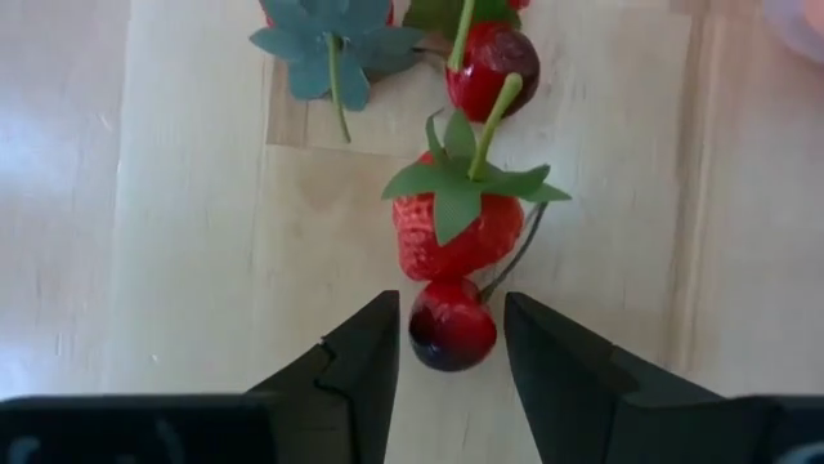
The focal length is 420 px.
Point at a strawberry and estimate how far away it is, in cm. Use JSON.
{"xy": [458, 231], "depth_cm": 9.2}
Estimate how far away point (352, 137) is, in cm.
12.4
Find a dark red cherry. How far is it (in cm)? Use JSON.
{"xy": [452, 331], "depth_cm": 9.8}
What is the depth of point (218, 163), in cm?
12.6
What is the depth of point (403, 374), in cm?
12.4
